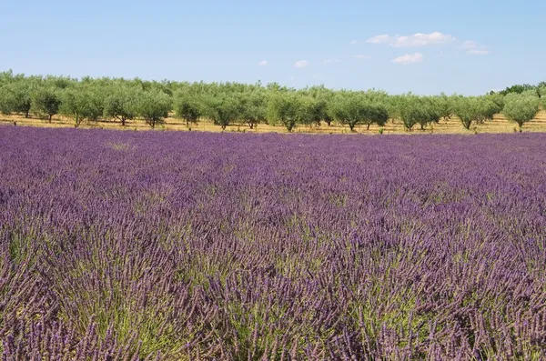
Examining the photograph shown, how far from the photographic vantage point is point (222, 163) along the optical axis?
7953 millimetres

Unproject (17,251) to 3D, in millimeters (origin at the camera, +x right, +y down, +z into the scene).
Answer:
(-1460, 406, 2748)

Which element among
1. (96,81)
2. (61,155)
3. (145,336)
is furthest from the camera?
(96,81)

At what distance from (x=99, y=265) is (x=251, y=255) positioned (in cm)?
78

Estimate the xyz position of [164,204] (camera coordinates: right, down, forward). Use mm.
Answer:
(-905, 197, 3996)

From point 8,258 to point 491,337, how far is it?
213 centimetres

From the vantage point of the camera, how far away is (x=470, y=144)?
16.0 m

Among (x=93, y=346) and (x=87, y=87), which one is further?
(x=87, y=87)

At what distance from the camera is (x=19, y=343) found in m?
1.32

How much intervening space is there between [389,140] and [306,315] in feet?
53.9

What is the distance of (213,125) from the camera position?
144 feet

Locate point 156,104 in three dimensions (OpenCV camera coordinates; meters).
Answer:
(-8.98, -5.87, 36.91)

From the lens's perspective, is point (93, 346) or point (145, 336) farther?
point (145, 336)

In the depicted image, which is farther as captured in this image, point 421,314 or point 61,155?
point 61,155

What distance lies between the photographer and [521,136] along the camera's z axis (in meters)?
21.6

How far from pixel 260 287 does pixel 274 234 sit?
36.3 inches

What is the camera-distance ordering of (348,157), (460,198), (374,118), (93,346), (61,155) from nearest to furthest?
(93,346)
(460,198)
(61,155)
(348,157)
(374,118)

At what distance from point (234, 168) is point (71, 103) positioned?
33444 millimetres

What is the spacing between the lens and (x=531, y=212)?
4.01 m

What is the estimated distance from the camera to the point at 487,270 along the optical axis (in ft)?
7.85

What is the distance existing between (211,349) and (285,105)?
37.6 meters

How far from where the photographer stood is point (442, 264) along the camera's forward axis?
248cm

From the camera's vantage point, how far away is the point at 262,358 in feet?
5.14
